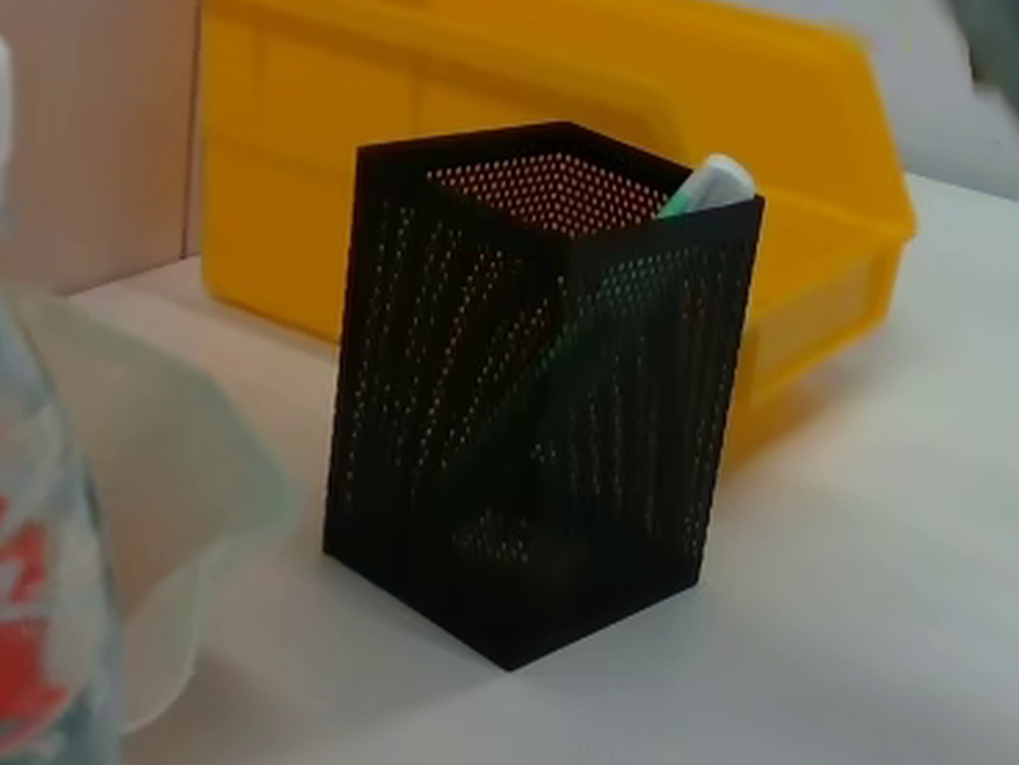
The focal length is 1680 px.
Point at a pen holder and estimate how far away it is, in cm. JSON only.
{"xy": [542, 385], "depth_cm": 37.3}
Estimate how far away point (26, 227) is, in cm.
54.5
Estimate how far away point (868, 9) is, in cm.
92.6
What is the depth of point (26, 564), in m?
0.182
